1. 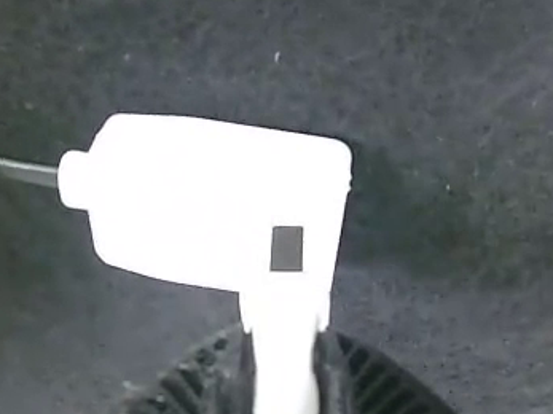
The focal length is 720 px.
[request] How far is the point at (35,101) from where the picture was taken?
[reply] around 15.0cm
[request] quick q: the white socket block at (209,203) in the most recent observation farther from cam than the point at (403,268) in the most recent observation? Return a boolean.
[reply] false
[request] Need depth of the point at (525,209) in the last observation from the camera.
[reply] around 14.2cm
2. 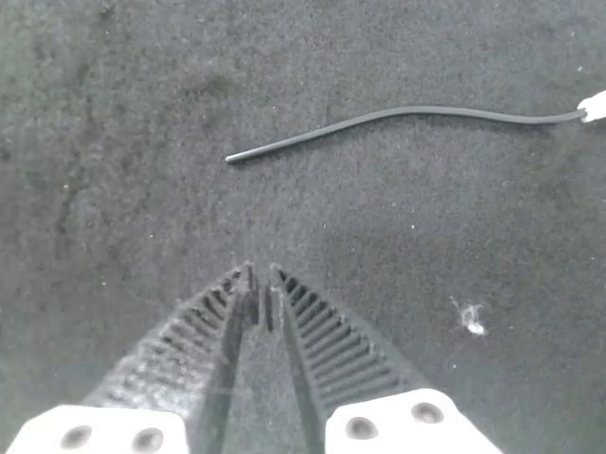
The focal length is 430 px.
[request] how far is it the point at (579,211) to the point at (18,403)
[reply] around 21.5cm
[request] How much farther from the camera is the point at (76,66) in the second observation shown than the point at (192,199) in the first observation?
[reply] 3.5cm
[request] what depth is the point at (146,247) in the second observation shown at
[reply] around 16.1cm
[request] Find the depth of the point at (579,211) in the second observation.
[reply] around 14.9cm
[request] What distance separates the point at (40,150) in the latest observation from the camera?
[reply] around 16.7cm
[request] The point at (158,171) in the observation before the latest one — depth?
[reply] around 13.6cm
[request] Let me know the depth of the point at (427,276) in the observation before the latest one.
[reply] around 15.6cm
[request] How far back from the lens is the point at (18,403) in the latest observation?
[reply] around 16.1cm
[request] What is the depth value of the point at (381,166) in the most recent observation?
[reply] around 15.6cm
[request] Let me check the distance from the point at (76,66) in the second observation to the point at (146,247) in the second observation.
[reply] around 7.7cm
